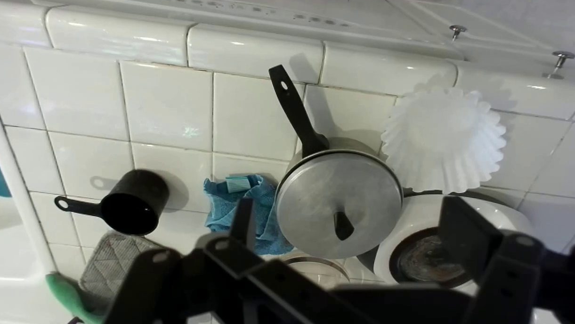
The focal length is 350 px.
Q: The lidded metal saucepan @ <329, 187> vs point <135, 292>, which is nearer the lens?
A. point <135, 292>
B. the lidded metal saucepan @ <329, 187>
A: A.
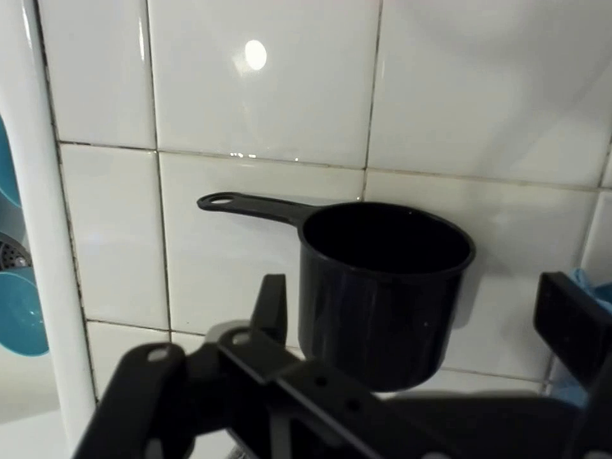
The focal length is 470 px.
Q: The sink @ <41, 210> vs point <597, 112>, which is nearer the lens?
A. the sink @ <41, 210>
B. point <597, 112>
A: B.
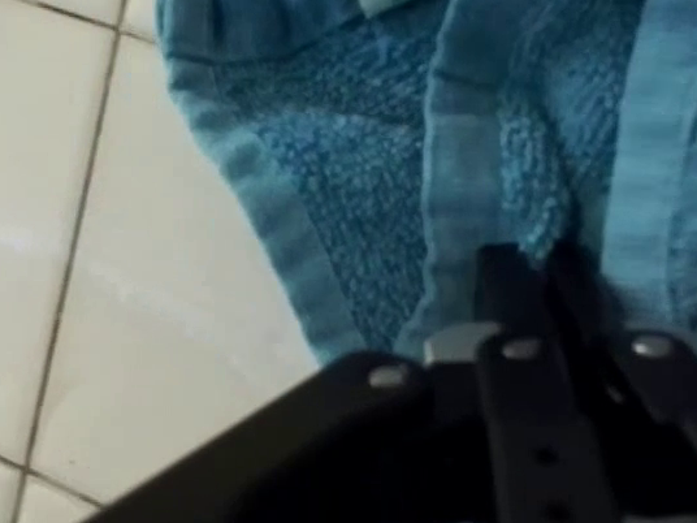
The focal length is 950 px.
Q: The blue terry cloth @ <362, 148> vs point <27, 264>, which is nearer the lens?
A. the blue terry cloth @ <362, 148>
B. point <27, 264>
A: A.
